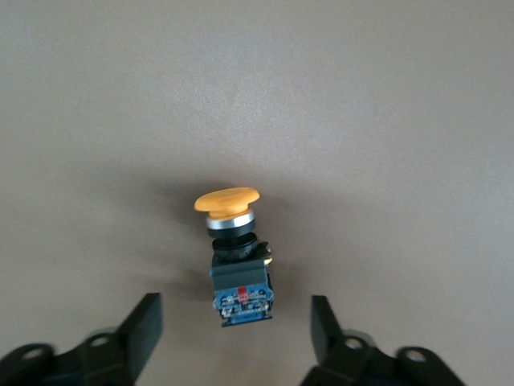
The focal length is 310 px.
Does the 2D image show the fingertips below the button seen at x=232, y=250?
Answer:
Yes
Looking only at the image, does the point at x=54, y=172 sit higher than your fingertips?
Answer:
Yes
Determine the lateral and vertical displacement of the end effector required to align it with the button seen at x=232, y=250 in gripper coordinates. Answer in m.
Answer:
Left 0.004 m, up 0.026 m
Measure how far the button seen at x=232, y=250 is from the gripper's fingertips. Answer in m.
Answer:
About 0.032 m
